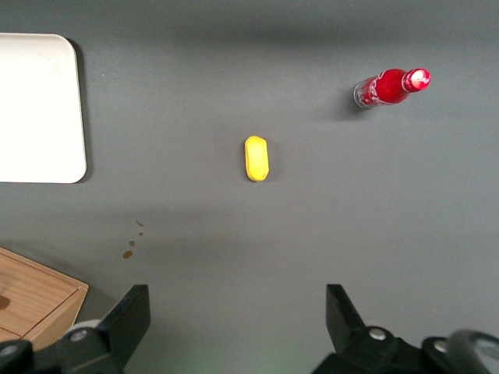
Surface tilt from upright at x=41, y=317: 1 degree
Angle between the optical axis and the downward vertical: 11 degrees
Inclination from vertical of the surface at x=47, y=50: 89 degrees
